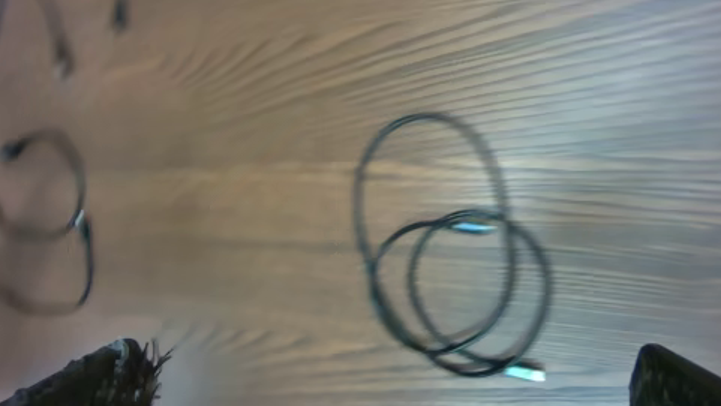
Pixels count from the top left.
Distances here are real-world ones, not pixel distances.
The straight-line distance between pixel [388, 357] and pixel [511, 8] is 31.1 cm.
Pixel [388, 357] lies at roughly 43.4 cm from the camera.
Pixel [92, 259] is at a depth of 59.3 cm.
